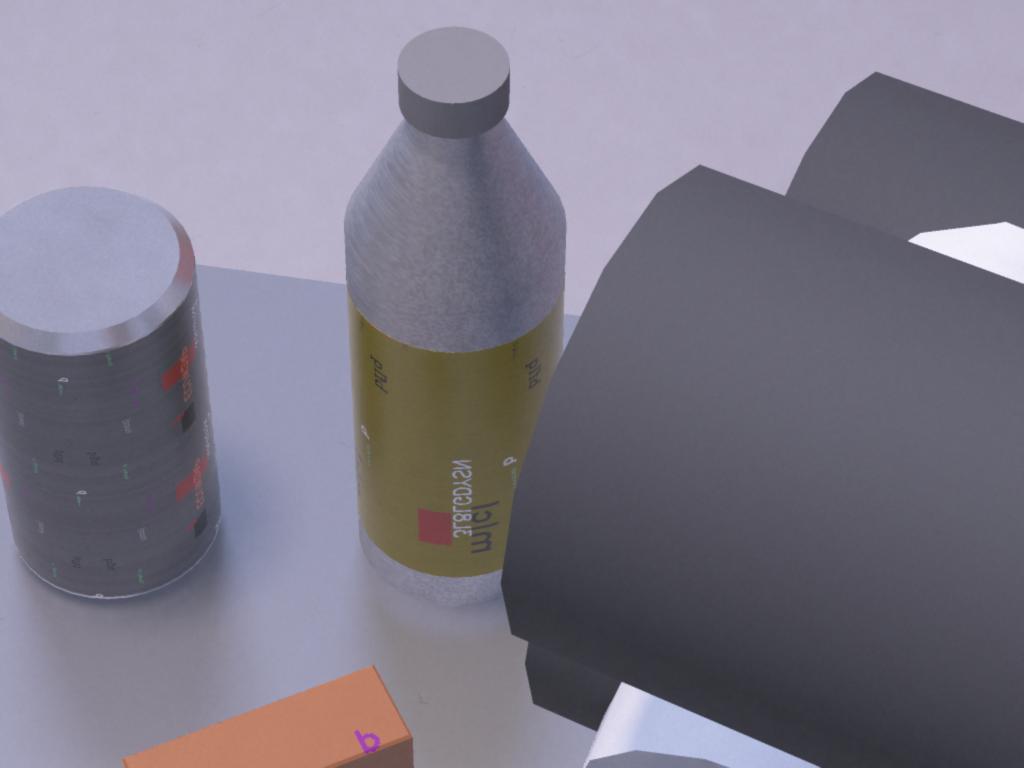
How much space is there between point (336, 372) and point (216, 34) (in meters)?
1.422

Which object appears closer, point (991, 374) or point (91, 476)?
point (991, 374)

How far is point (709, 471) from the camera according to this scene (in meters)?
0.553

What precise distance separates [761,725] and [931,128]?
17.4 cm

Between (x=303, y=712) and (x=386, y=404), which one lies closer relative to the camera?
(x=303, y=712)

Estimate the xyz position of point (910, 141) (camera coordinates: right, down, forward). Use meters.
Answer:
(0.093, -0.057, 0.682)

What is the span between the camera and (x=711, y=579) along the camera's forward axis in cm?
55.6

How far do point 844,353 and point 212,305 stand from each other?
0.464 m

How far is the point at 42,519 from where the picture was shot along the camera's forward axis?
877 millimetres

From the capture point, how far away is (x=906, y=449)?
0.544 meters

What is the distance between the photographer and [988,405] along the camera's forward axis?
545 millimetres

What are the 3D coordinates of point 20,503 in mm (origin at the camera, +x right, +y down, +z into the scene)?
(-149, 36, 881)

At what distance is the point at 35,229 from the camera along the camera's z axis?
0.840 metres

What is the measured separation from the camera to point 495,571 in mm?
895

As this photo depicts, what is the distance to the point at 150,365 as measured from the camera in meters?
0.830

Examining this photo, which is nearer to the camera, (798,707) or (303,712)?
(798,707)

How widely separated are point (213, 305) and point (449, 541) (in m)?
0.154

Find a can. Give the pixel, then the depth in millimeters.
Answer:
(104, 393), 829 millimeters
